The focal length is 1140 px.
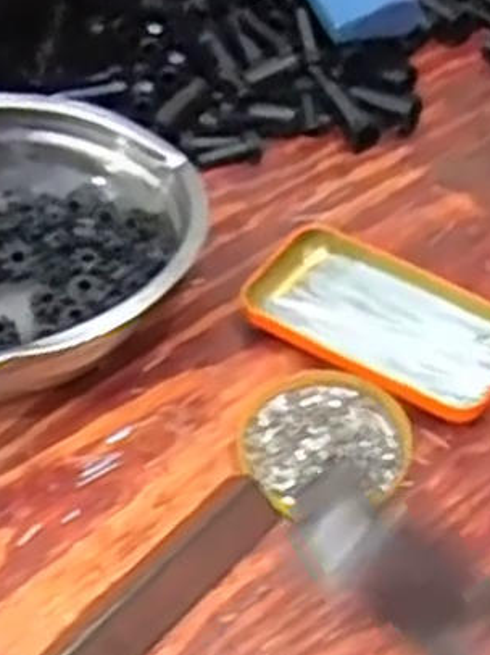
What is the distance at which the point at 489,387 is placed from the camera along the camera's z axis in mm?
586

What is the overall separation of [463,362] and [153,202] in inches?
7.73

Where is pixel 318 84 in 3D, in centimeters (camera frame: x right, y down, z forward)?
(4.7, -15.1, 73.4)

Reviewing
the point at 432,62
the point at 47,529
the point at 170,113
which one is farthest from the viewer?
the point at 432,62

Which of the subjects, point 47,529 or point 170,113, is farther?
point 170,113

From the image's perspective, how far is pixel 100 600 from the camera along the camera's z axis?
51.4 centimetres

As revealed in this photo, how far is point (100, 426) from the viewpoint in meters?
0.580

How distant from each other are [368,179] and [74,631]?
344 millimetres

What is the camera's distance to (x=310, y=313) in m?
0.629

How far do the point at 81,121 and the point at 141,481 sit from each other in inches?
8.15

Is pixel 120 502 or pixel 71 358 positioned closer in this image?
pixel 120 502

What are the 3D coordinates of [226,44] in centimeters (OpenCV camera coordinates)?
(-1.1, -17.8, 75.0)

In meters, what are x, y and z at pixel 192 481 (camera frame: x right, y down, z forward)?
(-0.026, 0.076, 0.556)

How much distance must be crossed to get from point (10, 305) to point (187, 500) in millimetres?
158

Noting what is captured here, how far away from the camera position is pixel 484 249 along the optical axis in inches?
26.09

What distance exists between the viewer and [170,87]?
0.718 metres

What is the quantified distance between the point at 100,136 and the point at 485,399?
253mm

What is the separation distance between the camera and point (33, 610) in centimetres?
51.2

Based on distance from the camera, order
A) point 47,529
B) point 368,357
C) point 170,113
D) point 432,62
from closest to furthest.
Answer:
point 47,529
point 368,357
point 170,113
point 432,62

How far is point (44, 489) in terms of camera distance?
554 millimetres

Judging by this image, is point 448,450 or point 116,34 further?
point 116,34

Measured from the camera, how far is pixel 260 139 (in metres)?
0.716

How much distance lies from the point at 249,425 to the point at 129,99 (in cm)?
25.1
